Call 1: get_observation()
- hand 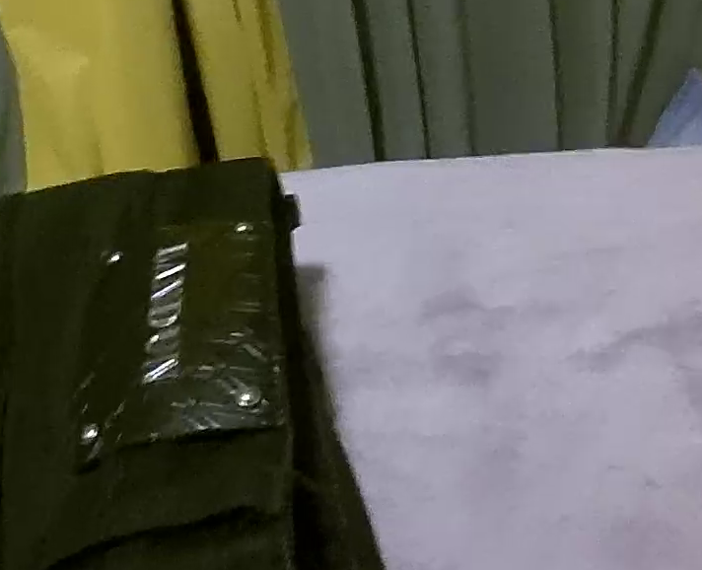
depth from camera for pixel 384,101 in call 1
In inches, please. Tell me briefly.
Roughly 40.8 in from the viewpoint.
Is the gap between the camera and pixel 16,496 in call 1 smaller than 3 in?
no
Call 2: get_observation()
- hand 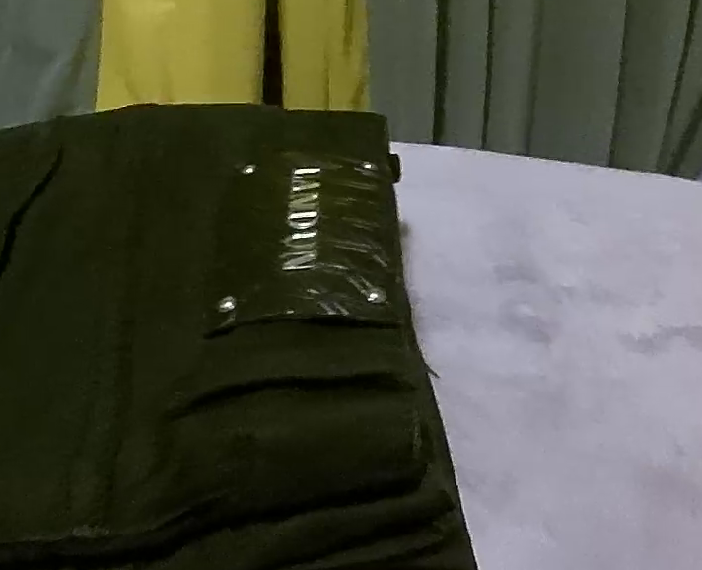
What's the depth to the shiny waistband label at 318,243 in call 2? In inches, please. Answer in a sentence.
I'd estimate 8.8 in.
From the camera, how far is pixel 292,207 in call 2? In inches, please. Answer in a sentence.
Pixel 292,207 in call 2 sits about 9.3 in away.
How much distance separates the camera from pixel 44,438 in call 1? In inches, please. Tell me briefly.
7.2 in.
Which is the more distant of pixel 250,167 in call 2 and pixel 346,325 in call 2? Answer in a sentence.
That's pixel 250,167 in call 2.
